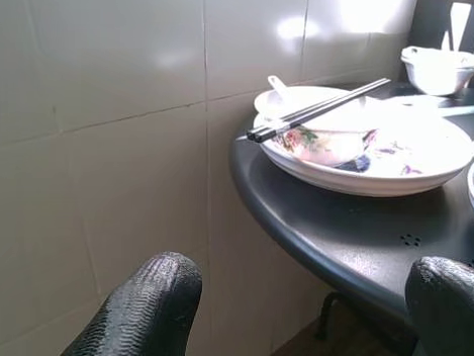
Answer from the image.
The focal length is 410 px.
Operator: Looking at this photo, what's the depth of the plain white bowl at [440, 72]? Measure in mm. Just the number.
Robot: 663
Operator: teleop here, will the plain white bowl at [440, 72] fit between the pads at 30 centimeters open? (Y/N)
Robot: Y.
